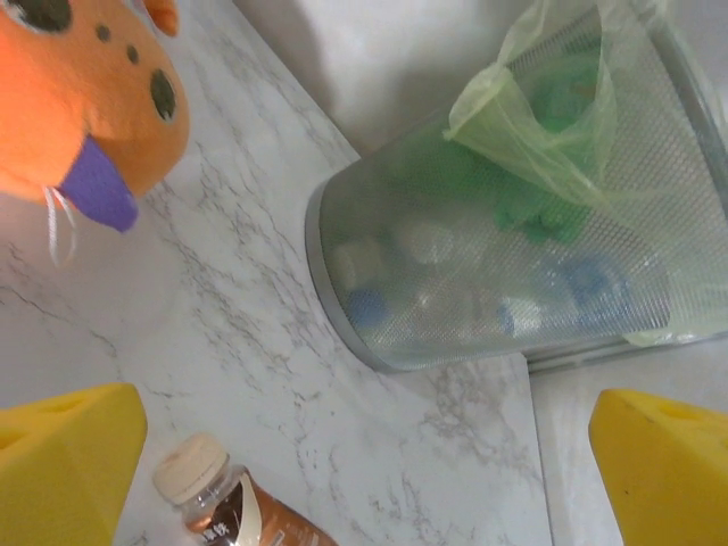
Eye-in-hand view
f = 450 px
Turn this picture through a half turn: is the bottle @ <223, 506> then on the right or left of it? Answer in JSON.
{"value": "right"}
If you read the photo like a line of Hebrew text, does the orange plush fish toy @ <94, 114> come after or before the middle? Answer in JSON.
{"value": "after"}
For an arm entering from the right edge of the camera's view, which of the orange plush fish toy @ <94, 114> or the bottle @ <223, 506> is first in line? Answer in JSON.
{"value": "the bottle"}
